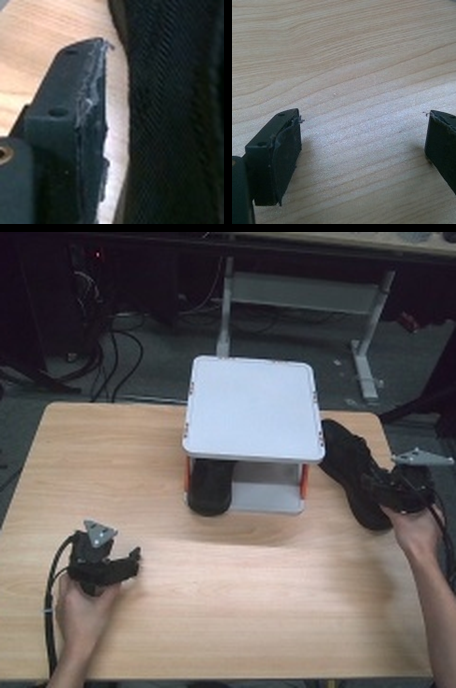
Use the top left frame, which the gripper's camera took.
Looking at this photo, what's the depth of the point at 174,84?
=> 16.3 cm
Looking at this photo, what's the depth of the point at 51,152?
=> 7.9 cm
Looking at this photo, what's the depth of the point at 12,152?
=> 7.4 cm
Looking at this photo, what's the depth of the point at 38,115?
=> 7.9 cm
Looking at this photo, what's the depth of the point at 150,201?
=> 16.1 cm
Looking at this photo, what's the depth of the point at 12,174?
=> 6.9 cm
